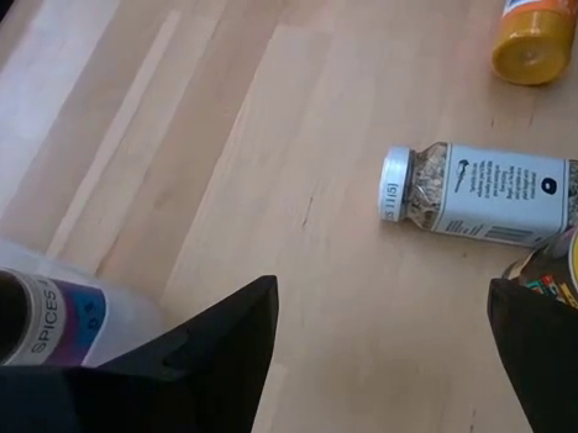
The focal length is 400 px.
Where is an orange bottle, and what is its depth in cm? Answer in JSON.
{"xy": [532, 49], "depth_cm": 24.7}
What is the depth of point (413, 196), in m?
0.222
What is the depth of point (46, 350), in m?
0.175
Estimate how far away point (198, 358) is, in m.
0.063
